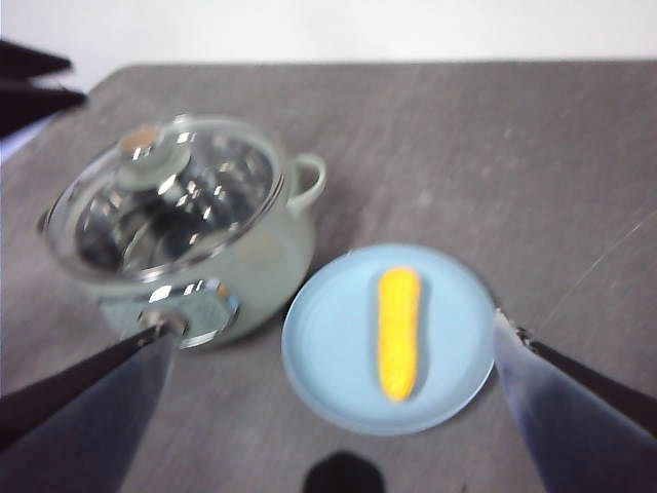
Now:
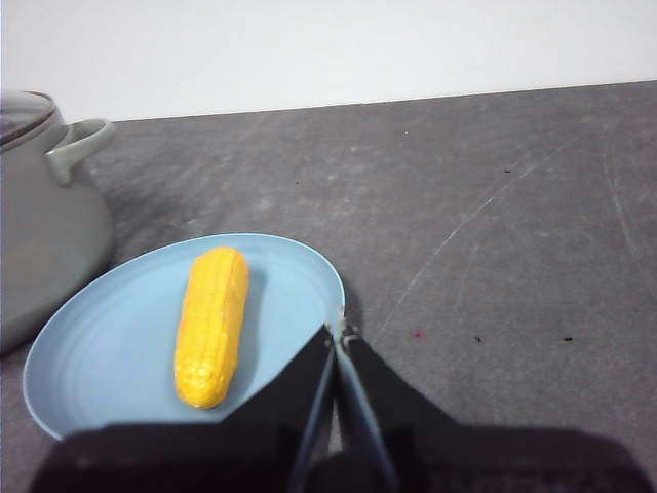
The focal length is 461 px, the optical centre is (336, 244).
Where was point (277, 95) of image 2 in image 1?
[433, 47]
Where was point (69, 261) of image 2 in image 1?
[297, 270]
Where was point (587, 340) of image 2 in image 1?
out of view
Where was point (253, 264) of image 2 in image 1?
[421, 274]
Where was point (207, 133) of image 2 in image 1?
[366, 92]
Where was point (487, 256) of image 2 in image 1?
[623, 295]
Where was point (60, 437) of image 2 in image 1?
[316, 409]
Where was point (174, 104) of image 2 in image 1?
[332, 52]
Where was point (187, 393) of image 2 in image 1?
[391, 393]
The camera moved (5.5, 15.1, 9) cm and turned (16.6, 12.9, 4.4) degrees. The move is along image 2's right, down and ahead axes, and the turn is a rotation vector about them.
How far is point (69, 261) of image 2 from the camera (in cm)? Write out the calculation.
Match in image 1: (297, 270)
Lens distortion: small
With the camera's turn undone = (297, 270) rotated by (-16.6, -12.9, -4.4) degrees = (190, 423)
Disparity in y = 423 - 261 = 162 px
Pixels from centre = 423 - 244 = 179 px
Depth = (focal length * move down - pixels from centre * move ahead) / disparity = (461 * 15.1 - 179 * 9) / 162 = (6961.1 - 1611) / 162 = 5350.1 / 162 = 33.0 cm
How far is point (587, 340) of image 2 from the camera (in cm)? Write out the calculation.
Match in image 1: out of view, so can't triangulate
Estimated depth ~ 27.8 cm
